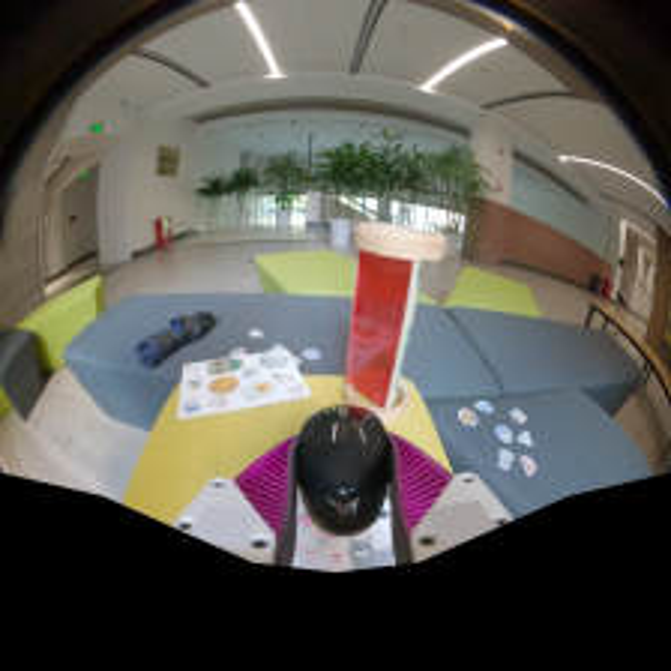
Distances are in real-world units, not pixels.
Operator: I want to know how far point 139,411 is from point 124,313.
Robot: 380 mm.
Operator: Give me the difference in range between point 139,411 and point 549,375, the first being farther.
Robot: 86 mm.
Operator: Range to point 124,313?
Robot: 726 mm.
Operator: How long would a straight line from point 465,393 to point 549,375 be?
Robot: 322 mm.
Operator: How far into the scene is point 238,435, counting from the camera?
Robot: 315 mm.
